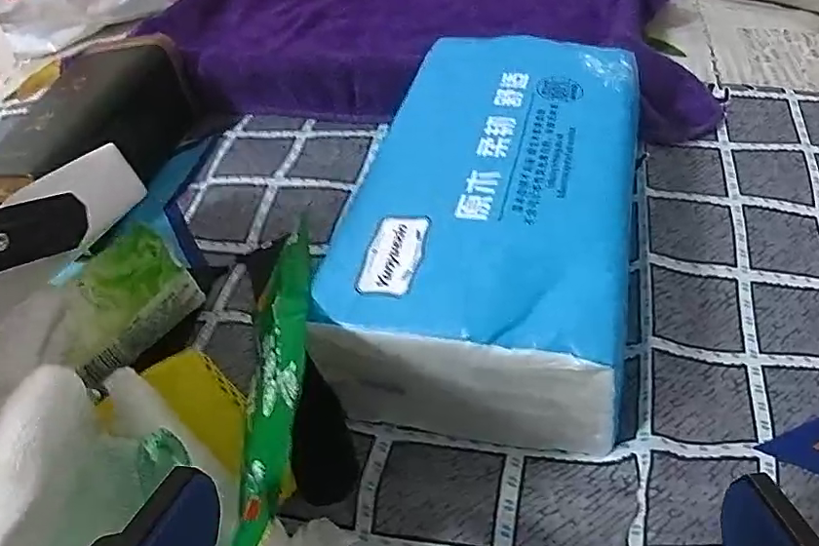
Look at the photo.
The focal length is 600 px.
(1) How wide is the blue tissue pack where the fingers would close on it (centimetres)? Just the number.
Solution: 9.0
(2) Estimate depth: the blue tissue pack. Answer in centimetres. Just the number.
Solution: 16.4
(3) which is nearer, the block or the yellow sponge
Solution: yellow sponge
